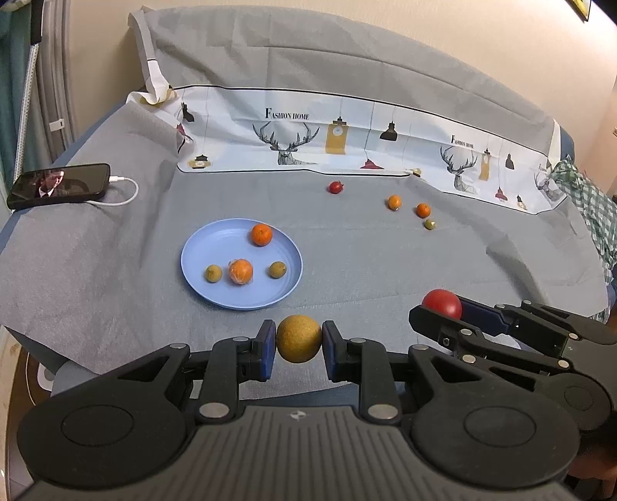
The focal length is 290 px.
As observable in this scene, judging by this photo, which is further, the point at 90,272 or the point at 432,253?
the point at 432,253

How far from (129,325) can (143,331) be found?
28mm

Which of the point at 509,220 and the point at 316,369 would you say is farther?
the point at 509,220

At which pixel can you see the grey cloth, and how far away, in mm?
(366,262), 538 mm

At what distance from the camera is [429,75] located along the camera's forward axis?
2.280ft

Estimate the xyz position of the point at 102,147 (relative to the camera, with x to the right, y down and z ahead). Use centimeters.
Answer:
(-32.5, -18.0, 36.2)

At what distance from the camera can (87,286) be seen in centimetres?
25.1

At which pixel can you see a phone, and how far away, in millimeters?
[59, 190], 269 millimeters

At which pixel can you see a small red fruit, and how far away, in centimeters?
(335, 187), 67.2 centimeters

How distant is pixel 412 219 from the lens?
2.214 ft

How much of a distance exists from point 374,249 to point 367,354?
496 mm

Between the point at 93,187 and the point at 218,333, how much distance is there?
265 millimetres

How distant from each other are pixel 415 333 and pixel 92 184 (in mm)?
536

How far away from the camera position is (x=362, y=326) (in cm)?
43.6

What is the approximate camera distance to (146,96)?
0.47m

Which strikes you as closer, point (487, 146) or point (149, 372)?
point (149, 372)

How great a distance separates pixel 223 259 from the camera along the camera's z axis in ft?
1.53

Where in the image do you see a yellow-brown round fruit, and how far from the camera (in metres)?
(299, 339), 0.126 metres

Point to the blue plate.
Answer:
[200,251]

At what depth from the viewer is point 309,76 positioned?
0.67 metres

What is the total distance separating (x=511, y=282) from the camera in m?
0.58

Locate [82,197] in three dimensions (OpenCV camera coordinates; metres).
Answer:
(-0.277, -0.077, 0.282)
